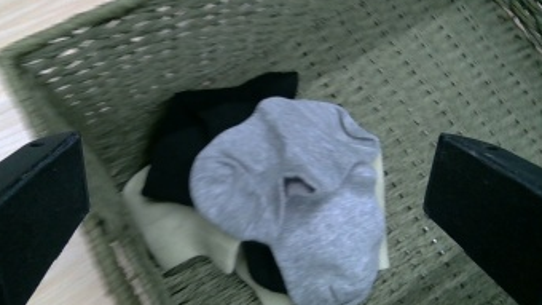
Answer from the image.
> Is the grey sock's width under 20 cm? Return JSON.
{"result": true}
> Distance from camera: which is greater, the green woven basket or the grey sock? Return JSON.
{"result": "green woven basket"}
